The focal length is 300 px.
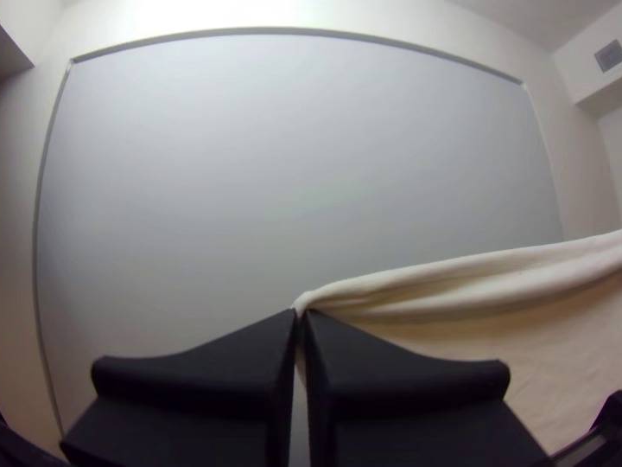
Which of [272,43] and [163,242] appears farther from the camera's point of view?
[272,43]

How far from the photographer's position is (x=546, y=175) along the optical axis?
91.7cm

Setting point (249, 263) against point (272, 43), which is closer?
point (249, 263)

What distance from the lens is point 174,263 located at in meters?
0.669

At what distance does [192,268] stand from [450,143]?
32.78 inches

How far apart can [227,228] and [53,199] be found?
0.565 metres

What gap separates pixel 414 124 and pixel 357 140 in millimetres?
207

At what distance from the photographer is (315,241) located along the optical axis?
730 millimetres

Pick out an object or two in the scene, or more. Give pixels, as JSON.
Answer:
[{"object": "vent", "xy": [610, 55]}]

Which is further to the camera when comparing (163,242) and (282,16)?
(282,16)

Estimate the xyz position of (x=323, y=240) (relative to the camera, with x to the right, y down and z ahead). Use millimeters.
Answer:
(31, 18, 733)

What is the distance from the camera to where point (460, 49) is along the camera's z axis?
926 mm

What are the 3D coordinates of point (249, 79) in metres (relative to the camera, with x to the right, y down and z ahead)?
(-0.175, -0.447, 0.773)

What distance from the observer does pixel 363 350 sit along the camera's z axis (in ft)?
0.198

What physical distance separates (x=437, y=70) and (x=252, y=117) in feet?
2.252

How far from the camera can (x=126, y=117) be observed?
702mm

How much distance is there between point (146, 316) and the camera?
25.05 inches

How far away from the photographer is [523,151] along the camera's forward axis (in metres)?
0.906
